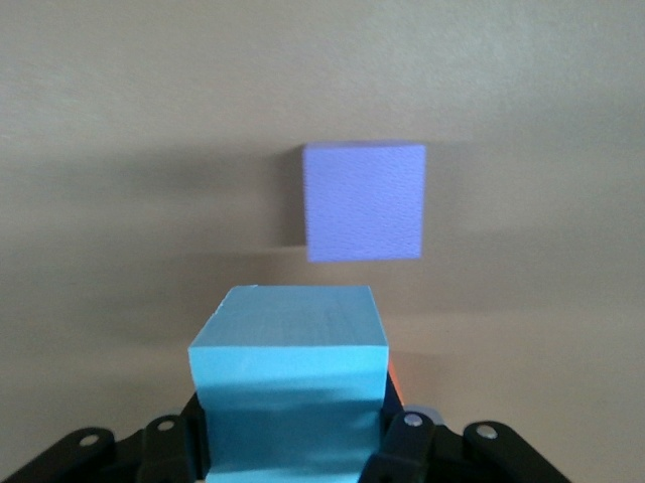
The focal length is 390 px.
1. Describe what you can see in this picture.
A black gripper at the bottom holds a light blue block, with a small bit of orange showing beside it. Beyond it, a purple-blue block sits on a plain greyish beige surface. Soft shadows fall across the surface around the blocks.
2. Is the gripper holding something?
Yes, it is holding a light blue block.
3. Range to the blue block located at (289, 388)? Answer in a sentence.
Its depth is about 12 centimeters.
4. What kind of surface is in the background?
It is a plain, smooth surface in a greyish beige colour.
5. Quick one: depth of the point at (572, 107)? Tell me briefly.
24 centimeters, roughly.
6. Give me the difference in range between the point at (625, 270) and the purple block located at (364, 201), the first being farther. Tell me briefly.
Looks like 8 centimeters.
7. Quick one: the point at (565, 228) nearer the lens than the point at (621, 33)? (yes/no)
no
